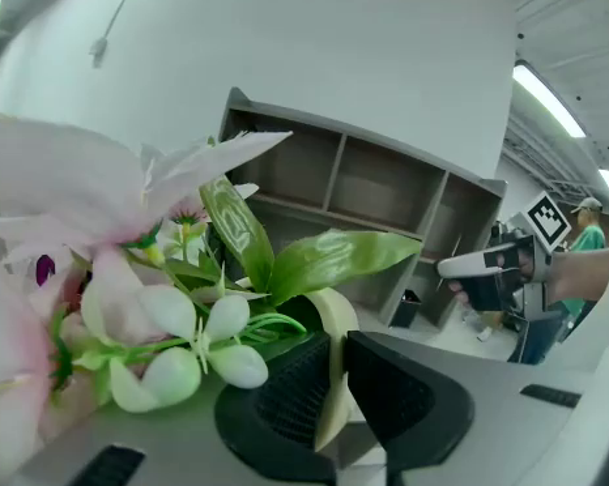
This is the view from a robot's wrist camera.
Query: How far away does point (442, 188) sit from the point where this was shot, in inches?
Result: It's about 18.2 in away.
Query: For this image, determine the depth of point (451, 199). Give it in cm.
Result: I'd estimate 59.2 cm.
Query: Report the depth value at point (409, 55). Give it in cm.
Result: About 45.5 cm from the camera.
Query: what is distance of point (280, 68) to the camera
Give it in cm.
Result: Depth: 52.6 cm.
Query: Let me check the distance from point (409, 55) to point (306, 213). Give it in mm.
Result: ~676 mm
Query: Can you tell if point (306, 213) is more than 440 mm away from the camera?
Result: yes
